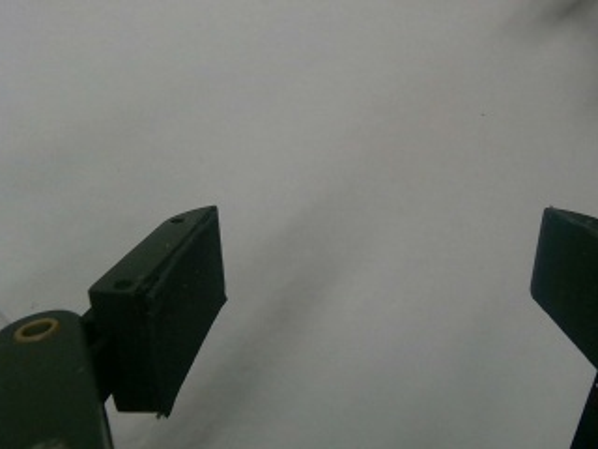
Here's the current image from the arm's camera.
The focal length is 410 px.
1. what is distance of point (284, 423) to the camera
5.6 inches
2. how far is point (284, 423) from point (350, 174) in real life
4.3 inches
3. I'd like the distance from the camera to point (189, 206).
6.7 inches
